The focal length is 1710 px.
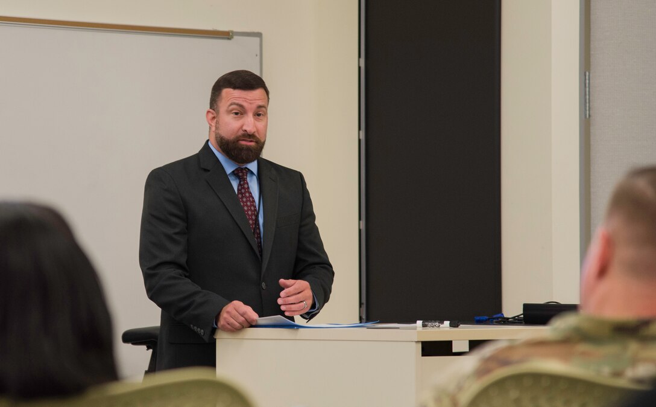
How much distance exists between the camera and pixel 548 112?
23.7ft

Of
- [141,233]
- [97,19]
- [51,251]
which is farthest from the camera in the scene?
[97,19]

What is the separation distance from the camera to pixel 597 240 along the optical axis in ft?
7.14

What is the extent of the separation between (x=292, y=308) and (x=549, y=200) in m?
2.09

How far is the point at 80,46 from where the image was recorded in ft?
30.6

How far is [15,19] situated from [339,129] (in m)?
2.06

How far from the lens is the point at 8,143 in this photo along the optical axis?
904 cm

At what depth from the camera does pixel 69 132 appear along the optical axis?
9.23 m

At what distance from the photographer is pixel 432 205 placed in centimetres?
892

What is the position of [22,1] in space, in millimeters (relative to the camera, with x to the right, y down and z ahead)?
(-1641, -1084, 9211)

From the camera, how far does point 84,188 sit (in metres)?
9.24

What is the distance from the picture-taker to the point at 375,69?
991 centimetres

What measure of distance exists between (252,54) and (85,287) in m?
8.10

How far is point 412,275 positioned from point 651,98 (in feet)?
9.38

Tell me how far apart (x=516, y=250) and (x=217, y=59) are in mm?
2674

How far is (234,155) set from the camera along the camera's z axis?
19.4ft

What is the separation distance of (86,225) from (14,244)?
292 inches

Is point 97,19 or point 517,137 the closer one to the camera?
point 517,137

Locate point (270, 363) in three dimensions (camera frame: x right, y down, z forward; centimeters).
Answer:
(-17, 47, 502)

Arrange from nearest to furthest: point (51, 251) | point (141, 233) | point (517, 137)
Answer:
1. point (51, 251)
2. point (141, 233)
3. point (517, 137)

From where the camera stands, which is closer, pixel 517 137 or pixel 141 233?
pixel 141 233

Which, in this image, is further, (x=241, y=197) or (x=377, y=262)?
(x=377, y=262)

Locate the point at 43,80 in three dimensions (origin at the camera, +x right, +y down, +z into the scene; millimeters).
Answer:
(-1523, -657, 9180)
